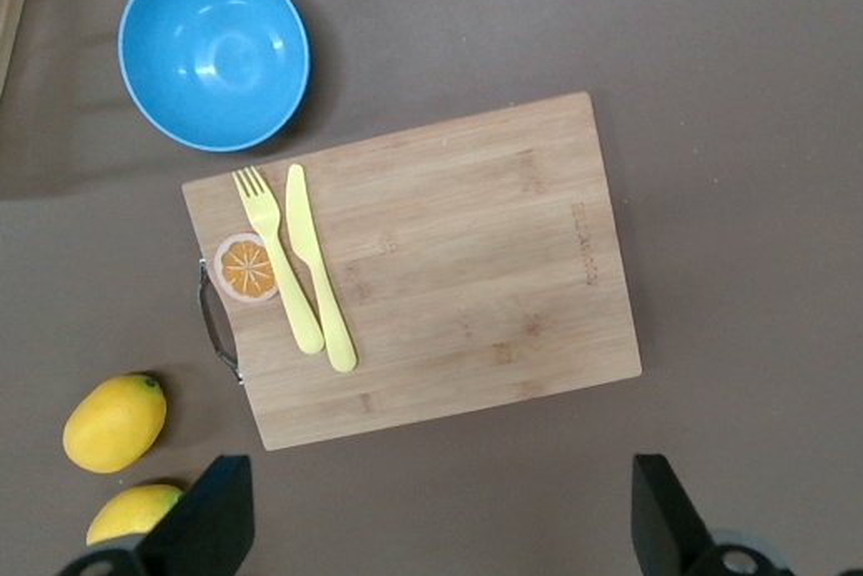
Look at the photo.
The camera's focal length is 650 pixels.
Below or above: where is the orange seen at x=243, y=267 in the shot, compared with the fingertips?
above
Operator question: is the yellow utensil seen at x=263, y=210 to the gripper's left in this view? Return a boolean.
true
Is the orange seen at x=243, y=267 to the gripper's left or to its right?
left
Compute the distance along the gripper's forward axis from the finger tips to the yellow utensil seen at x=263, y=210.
about 13.7 inches
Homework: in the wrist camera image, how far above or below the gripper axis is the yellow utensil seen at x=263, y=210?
up 1.7 inches
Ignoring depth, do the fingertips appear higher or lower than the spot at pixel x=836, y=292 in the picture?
lower
